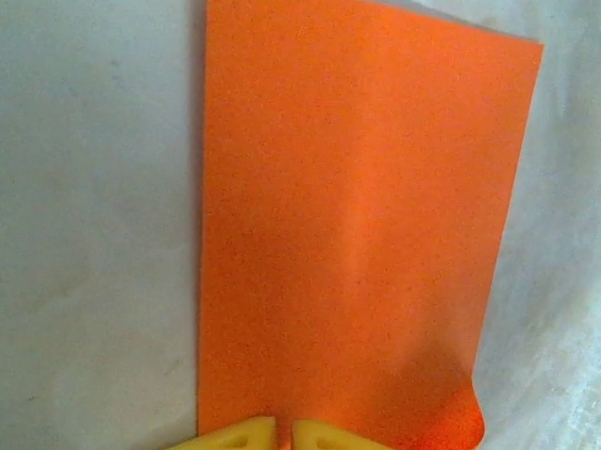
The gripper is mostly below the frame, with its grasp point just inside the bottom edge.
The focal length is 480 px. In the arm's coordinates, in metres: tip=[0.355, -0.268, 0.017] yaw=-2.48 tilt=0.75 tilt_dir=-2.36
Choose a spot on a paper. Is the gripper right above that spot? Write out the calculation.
Paper: pixel (359, 212)
Going straight down, the gripper lands at: (276, 437)
Offset right in the image: about 0.019 m
Offset up in the image: about 0.042 m
Image right, in the arm's axes = (cos(yaw), sin(yaw)) = (cos(-2.48), sin(-2.48)) = (-0.789, -0.614)
Image up, in the arm's axes = (-sin(yaw), cos(yaw)) = (0.614, -0.789)
Move = offset right * image right + offset up * image up = 0.019 * (-0.789, -0.614) + 0.042 * (0.614, -0.789) = (0.011, -0.045) m
New position = tip + move = (0.355, -0.268) + (0.011, -0.045) = (0.366, -0.313) m
Distance to move = sqrt(0.011^2 + (-0.045)^2) = 0.046 m
Lined up (within 0.02 m)? 0.046 >= 0.02, so no
